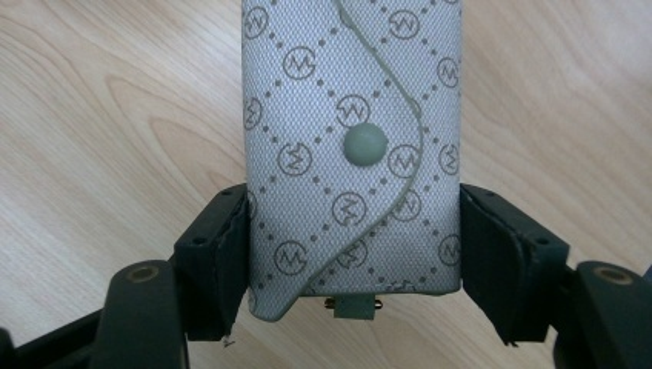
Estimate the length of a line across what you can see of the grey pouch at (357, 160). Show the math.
Real size ~ 5.5 cm
Edges: (248, 160), (459, 160)
Apparent size = 459 - 248 = 211 px
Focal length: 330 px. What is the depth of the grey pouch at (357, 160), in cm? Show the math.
Depth = focal length * real size / apparent size = 330 * 5.5 / 211 = 8.6 cm
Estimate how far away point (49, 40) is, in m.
0.160
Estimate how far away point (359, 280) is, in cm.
8.6
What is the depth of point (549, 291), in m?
0.067
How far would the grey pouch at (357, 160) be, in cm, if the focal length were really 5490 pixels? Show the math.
Depth = focal length * real size / apparent size = 5490 * 5.5 / 211 = 143.1 cm
